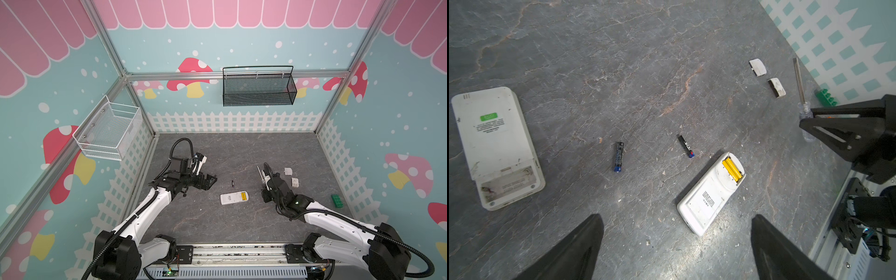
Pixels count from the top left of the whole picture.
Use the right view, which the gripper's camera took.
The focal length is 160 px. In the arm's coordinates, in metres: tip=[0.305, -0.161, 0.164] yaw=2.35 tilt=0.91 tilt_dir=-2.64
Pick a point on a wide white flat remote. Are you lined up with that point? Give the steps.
Wide white flat remote: pixel (497, 148)
Spot straight below the gripper: (638, 214)
Gap right in the picture ≈ -0.174 m
Gap up in the picture ≈ 0.071 m
Picture right, in the arm's axes = (cos(yaw), sin(yaw)) = (cos(2.35), sin(2.35)) = (-0.703, 0.711)
Picture up, in the arm's axes = (-sin(yaw), cos(yaw)) = (-0.711, -0.703)
Move = gap right × picture right + gap up × picture up = -0.174 × (-0.703, 0.711) + 0.071 × (-0.711, -0.703) = (0.072, -0.174) m
Target = tip + move = (0.305, -0.161) + (0.072, -0.174) = (0.377, -0.335) m
Length of the move = √(0.072² + (-0.174)²) = 0.188 m
Lined up (within 0.02 m)? 0.188 ≥ 0.02, so no
